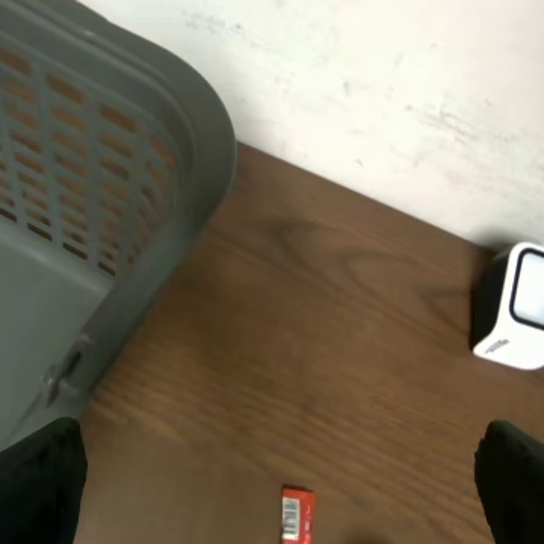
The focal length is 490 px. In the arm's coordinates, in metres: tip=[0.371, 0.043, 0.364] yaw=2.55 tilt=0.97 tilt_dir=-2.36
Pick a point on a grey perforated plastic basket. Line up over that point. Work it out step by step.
Grey perforated plastic basket: pixel (12, 145)
Where the gripper would land: (148, 508)
Offset right in the image ≈ -0.144 m
Offset up in the image ≈ 0.248 m
Image right, in the arm's axes = (cos(yaw), sin(yaw)) = (cos(2.55), sin(2.55)) = (-0.830, 0.558)
Image up, in the arm's axes = (-sin(yaw), cos(yaw)) = (-0.558, -0.830)
Move = offset right * image right + offset up * image up = -0.144 * (-0.830, 0.558) + 0.248 * (-0.558, -0.830) = (-0.019, -0.286) m
New position = tip + move = (0.371, 0.043) + (-0.019, -0.286) = (0.352, -0.243) m
Distance to move = sqrt((-0.019)^2 + (-0.286)^2) = 0.287 m
Lined up before moving (within 0.02 m)? 0.287 >= 0.02, so no
